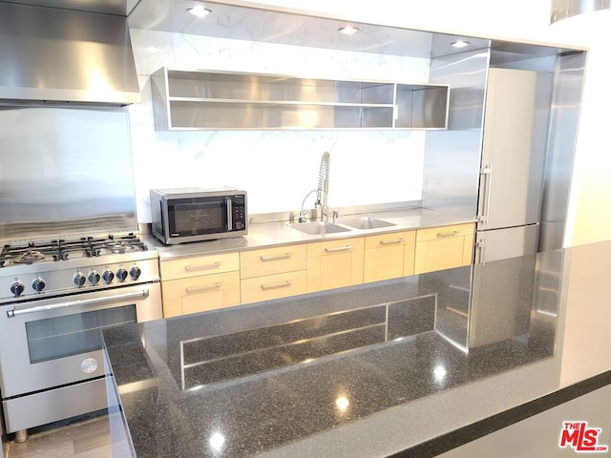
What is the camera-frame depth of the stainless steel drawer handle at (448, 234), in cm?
343.4
